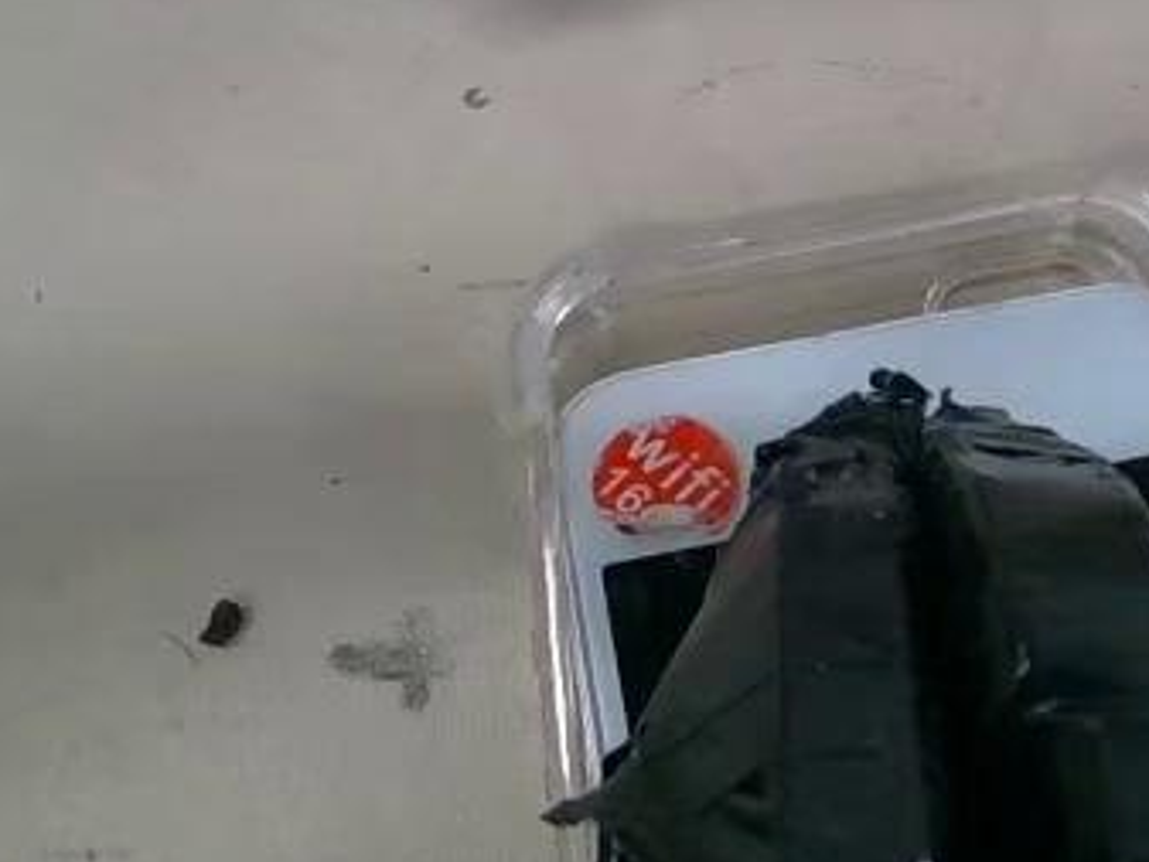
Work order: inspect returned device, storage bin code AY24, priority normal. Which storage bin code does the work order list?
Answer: AY24
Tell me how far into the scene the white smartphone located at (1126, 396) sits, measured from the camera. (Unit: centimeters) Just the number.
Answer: 10.8
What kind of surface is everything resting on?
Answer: A pale, scuffed, flat surface
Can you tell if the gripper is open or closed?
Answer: It looks closed
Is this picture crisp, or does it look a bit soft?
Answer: A bit soft and blurry
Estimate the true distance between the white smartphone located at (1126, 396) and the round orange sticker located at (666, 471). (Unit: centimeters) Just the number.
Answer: 3.7
